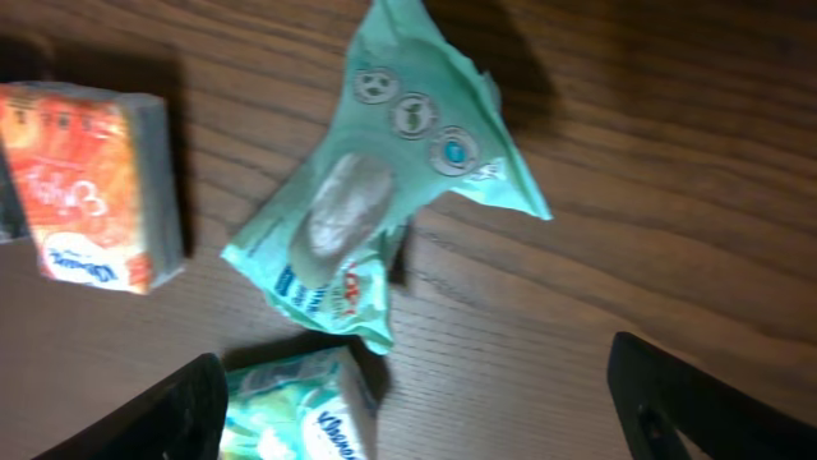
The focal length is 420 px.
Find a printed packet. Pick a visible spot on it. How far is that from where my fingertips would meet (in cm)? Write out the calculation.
Where the fingertips would meet: at (403, 380), depth: about 9.5 cm
Printed packet: at (83, 134), depth: about 13.5 cm
Ahead = object depth - fingertip depth = 13.5 - 9.5 = 4.0 cm
Right of the fingertips: about -10.5 cm
Down from the fingertips: about -6.5 cm
Straight-line distance = sqrt(ahead^2 + right^2 + down^2) = sqrt(4.0^2 + (-10.5)^2 + (-6.5)^2) = 13.0 cm
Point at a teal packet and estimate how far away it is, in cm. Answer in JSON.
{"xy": [418, 142], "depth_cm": 11.5}
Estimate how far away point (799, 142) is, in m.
0.141
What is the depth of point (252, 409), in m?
0.174
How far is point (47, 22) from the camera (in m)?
0.154
